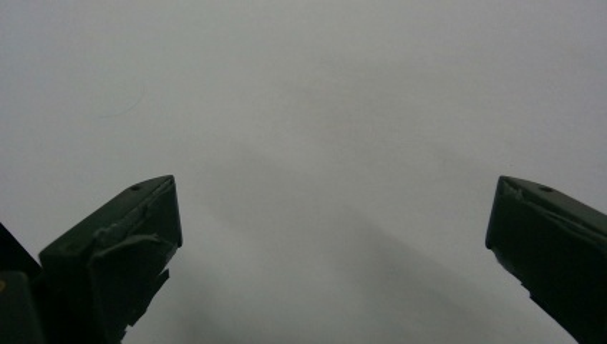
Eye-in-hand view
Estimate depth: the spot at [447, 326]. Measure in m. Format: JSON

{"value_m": 0.128}

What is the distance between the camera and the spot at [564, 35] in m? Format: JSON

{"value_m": 0.173}

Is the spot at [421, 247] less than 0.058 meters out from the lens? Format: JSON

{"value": false}

